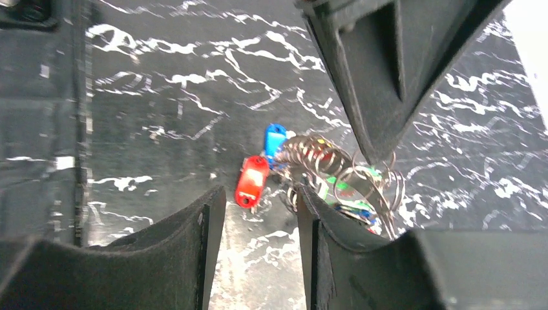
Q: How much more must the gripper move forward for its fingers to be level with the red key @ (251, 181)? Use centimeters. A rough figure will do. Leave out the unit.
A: 6
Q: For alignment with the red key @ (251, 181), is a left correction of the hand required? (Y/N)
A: Y.
